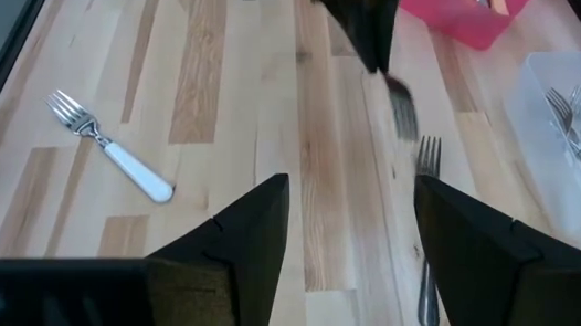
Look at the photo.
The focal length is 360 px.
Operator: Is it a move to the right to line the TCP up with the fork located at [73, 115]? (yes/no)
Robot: No.
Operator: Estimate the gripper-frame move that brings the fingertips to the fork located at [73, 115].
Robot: Left by 0.268 m, down by 0.060 m, forward by 0.254 m.
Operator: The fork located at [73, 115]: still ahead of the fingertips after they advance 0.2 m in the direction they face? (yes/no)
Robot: Yes.
